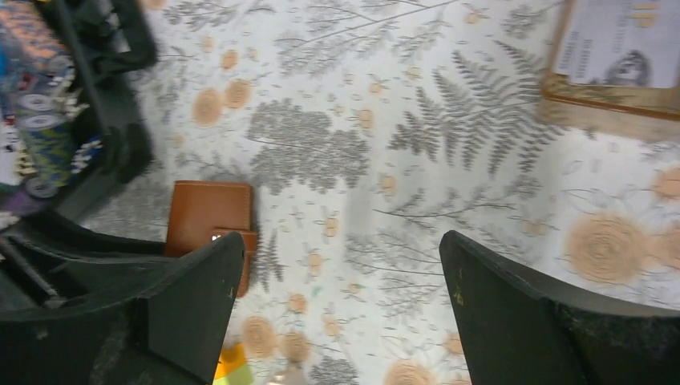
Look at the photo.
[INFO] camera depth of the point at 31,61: 37.8 cm.
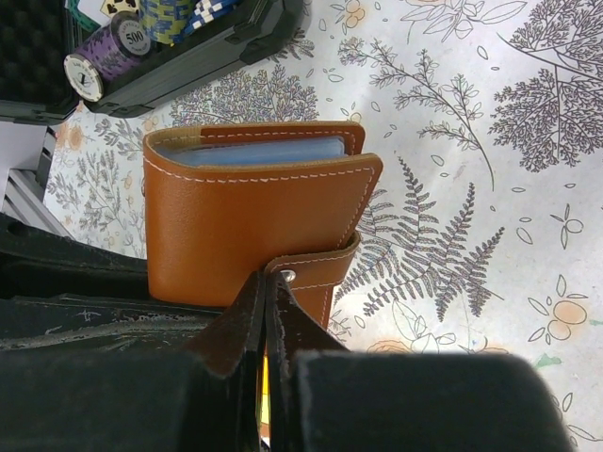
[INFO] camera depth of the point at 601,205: 19.8 cm.
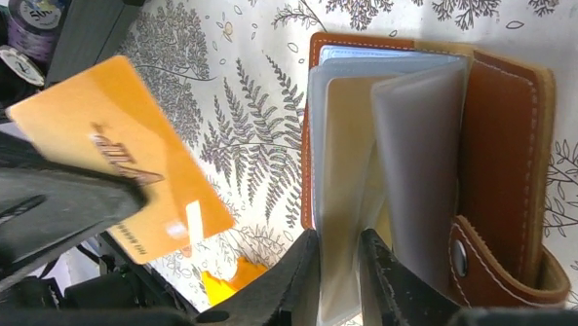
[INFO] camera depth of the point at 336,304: 14.6 cm.
